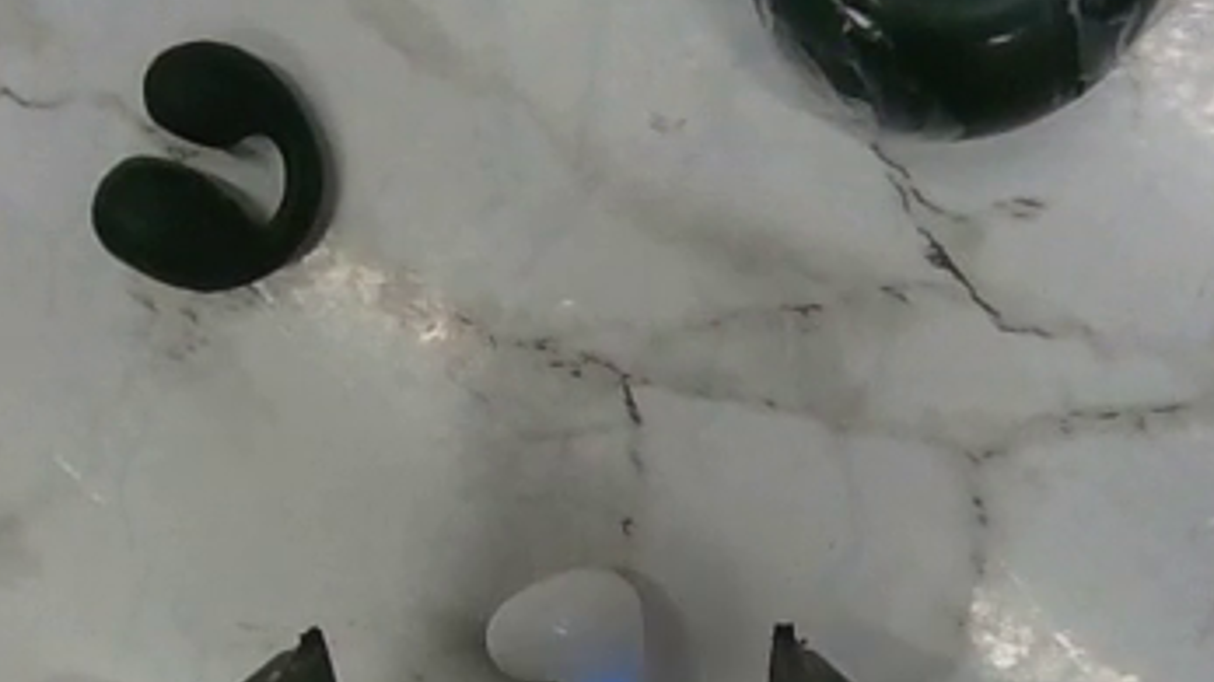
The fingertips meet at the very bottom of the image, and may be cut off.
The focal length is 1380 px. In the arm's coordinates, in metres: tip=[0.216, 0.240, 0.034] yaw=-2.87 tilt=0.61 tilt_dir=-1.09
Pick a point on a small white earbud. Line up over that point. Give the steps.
Small white earbud: pixel (568, 631)
Going straight down, the gripper lands at: (578, 608)
Gap right in the image ≈ -0.002 m
Gap up in the image ≈ -0.003 m
Image right, in the arm's axes = (cos(yaw), sin(yaw)) = (cos(-2.87), sin(-2.87)) = (-0.963, -0.268)
Image up, in the arm's axes = (-sin(yaw), cos(yaw)) = (0.268, -0.963)
Move = gap right * image right + gap up * image up = -0.002 * (-0.963, -0.268) + (-0.003) * (0.268, -0.963) = (0.001, 0.003) m
Goal = tip + move = (0.216, 0.240) + (0.001, 0.003) = (0.217, 0.243) m
Length of the move = sqrt(0.001^2 + 0.003^2) = 0.003 m
Lined up already (within 0.02 m)? 0.003 < 0.02, so yes
